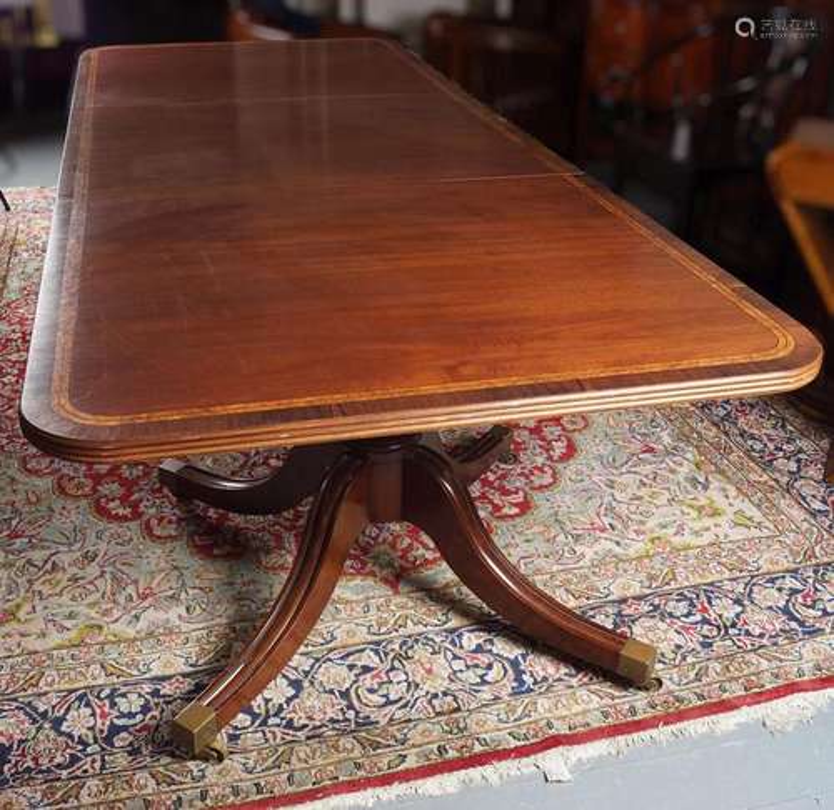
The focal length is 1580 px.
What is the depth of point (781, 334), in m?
2.007
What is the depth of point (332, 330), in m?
1.988
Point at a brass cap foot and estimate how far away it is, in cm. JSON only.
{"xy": [194, 729], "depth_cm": 223.7}
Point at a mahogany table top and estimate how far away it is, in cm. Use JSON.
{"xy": [349, 267], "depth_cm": 216.5}
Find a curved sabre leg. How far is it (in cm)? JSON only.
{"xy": [286, 610], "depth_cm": 237.8}
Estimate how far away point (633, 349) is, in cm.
196.2
